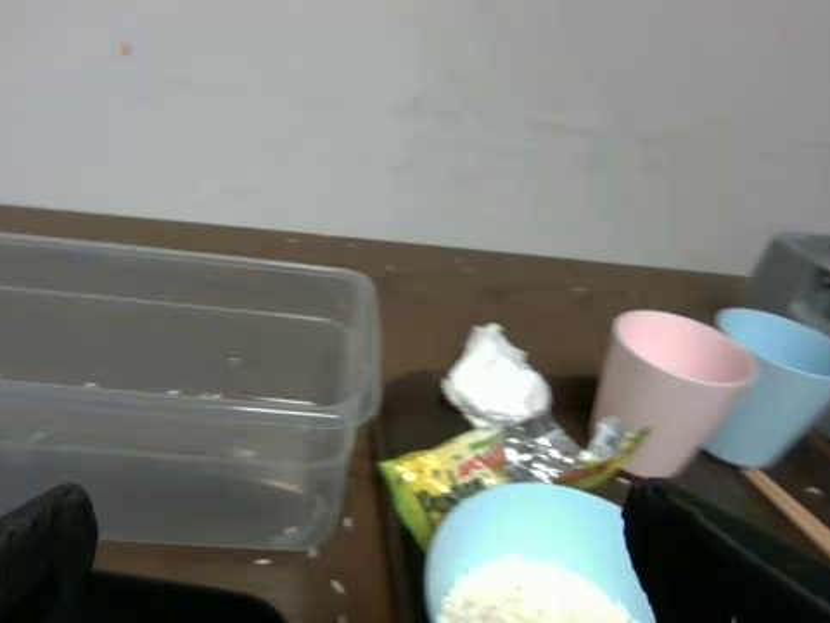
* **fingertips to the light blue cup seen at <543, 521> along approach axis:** 4.9 inches
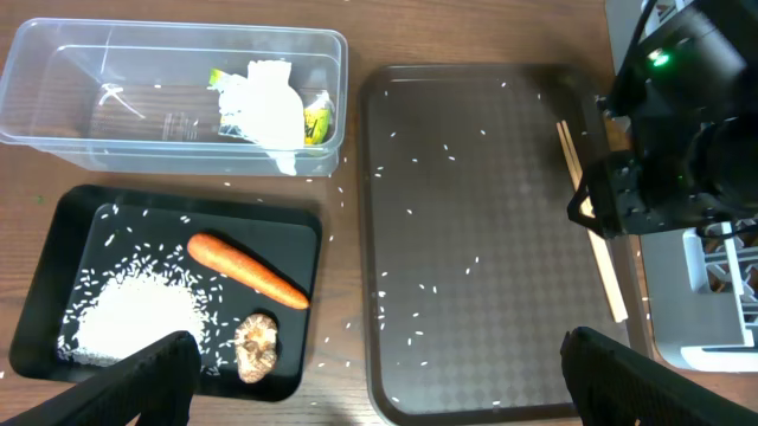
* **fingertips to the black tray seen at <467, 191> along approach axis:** 13.5 inches
